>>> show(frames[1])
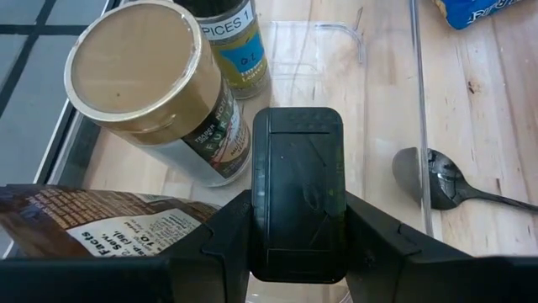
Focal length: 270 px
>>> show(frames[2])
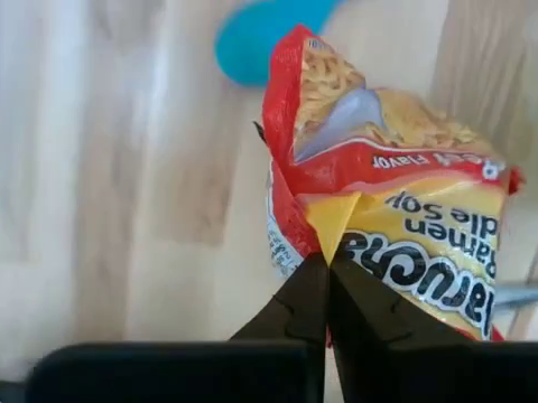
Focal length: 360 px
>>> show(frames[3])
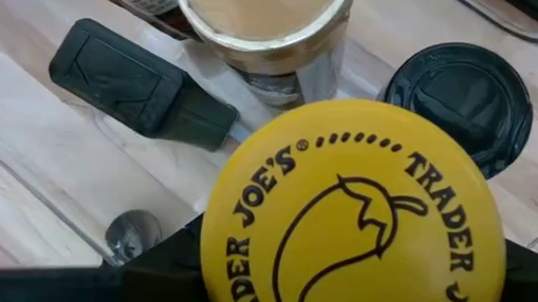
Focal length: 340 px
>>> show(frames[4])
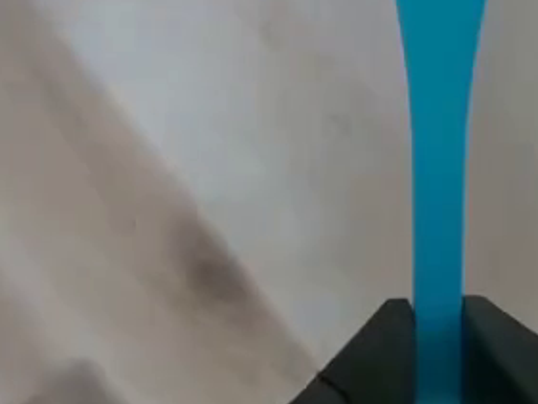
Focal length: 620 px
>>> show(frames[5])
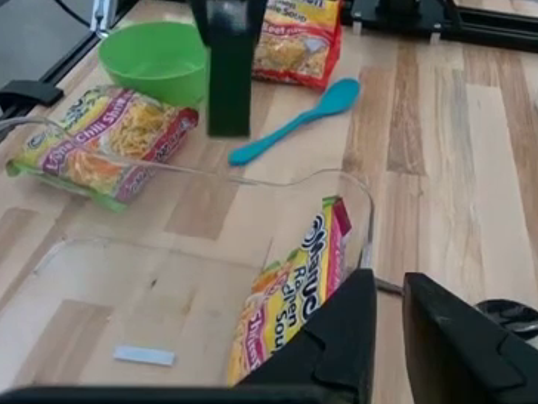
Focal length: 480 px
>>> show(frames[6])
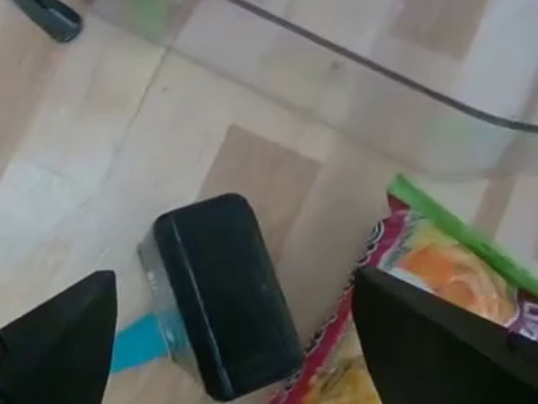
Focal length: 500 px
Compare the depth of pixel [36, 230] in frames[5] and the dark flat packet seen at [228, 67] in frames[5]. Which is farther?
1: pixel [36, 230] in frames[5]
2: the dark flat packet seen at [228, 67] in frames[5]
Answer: 1
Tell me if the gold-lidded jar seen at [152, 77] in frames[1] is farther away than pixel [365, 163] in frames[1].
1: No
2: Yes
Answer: 1
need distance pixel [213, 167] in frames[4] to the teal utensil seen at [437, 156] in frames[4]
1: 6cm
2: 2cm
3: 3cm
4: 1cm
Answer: 1
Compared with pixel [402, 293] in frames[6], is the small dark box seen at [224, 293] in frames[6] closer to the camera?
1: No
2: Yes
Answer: 1
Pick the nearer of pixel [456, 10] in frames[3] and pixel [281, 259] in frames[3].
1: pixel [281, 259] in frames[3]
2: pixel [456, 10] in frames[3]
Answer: 1
